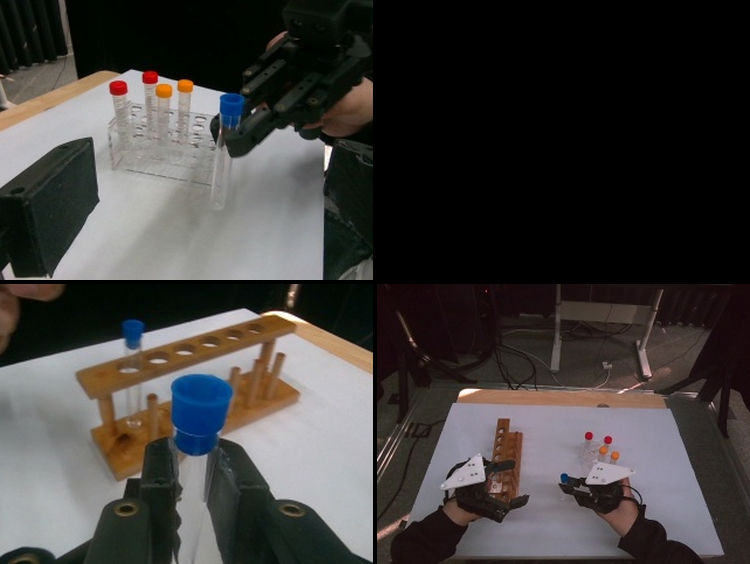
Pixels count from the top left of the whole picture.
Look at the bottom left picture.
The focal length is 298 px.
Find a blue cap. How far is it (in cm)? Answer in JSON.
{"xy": [200, 412], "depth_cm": 6.4}
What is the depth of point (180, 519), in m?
0.09
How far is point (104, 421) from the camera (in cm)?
28.7
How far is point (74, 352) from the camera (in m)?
0.46
